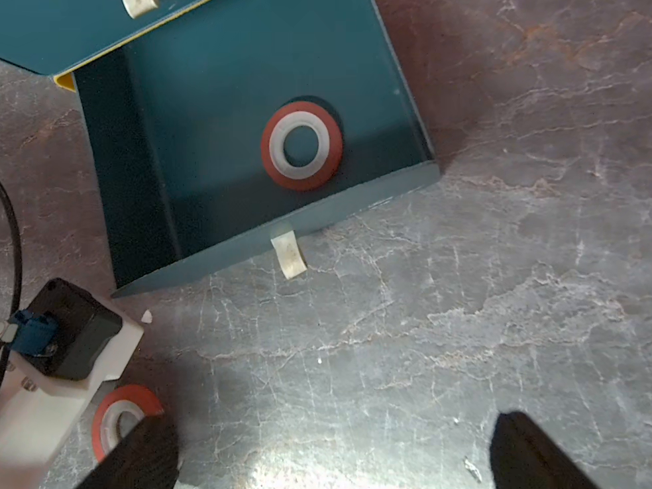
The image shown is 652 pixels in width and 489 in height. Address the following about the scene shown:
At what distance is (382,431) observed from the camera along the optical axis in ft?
0.880

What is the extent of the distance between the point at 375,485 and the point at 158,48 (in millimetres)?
303

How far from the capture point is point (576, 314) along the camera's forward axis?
23.9 cm

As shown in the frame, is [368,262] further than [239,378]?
No

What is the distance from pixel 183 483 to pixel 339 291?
0.504 feet

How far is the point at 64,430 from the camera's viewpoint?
0.212 meters

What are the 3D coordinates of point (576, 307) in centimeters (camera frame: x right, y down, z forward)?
(13.1, 2.9, 23.9)

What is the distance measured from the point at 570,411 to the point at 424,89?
18.1cm

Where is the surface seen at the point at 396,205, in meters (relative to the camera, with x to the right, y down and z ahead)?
(0.042, -0.023, 0.268)

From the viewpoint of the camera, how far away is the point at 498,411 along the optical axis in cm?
25.0

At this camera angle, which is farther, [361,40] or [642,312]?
[361,40]

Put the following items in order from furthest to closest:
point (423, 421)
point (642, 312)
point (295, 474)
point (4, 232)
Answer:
point (4, 232), point (295, 474), point (423, 421), point (642, 312)

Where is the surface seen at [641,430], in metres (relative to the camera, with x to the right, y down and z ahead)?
(0.155, 0.083, 0.231)

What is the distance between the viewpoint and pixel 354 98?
0.892 ft

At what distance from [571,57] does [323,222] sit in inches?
6.49

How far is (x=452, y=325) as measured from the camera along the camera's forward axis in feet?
0.844

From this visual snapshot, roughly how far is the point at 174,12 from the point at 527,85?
198 millimetres

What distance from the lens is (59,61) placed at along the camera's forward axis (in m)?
0.238

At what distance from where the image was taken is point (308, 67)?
0.923ft

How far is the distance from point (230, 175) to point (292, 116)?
5.7 cm

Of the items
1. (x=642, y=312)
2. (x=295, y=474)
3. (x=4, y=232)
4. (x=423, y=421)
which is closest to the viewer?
(x=642, y=312)

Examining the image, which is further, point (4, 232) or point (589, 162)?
point (4, 232)

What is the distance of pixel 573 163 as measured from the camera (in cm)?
23.9
